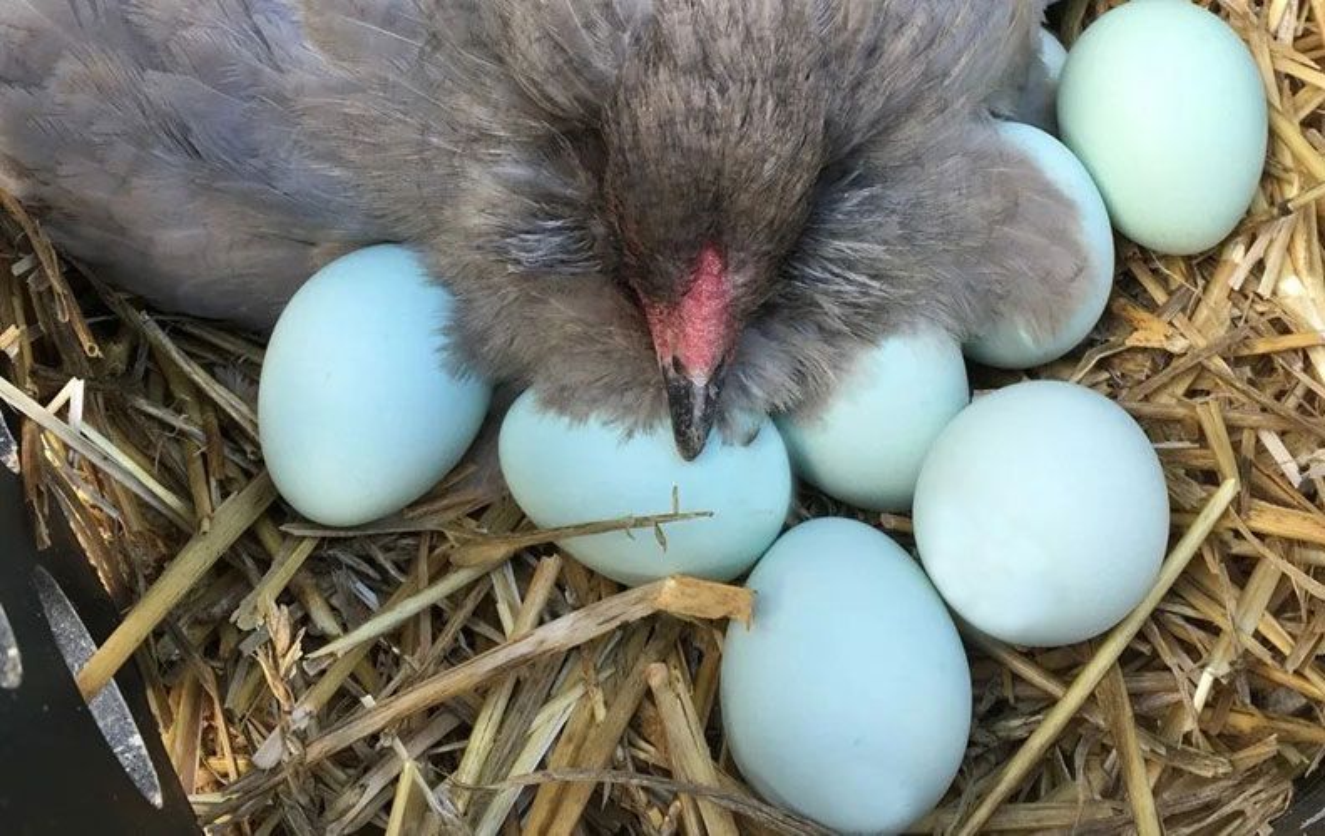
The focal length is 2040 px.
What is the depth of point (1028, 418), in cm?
38.0
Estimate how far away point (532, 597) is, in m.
0.42
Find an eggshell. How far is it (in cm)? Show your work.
Position in the image: (646, 487)
Endpoints: (502, 463), (783, 520)
Span in pixels = √((783 − 502)² + (520 − 463)²) = 287 px
Actual span ≈ 5.5 cm
Depth = focal length × actual span / span in pixels = 2040 × 5.5 / 287 = 39.1 cm
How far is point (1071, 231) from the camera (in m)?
0.40
